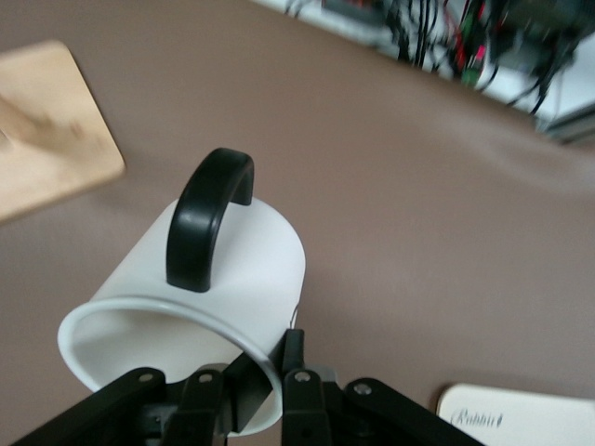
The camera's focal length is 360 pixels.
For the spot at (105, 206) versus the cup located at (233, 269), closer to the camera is the cup located at (233, 269).
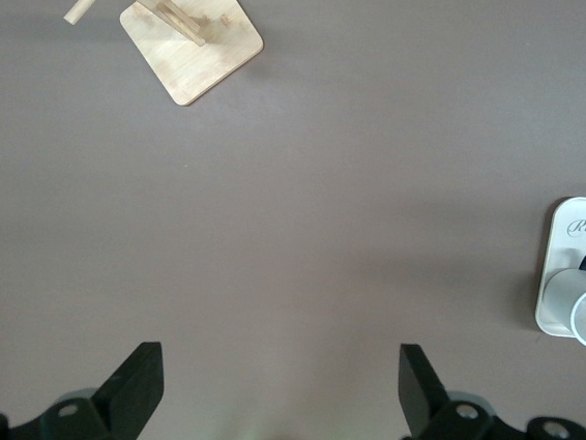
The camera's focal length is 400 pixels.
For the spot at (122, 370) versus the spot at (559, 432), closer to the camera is the spot at (559, 432).
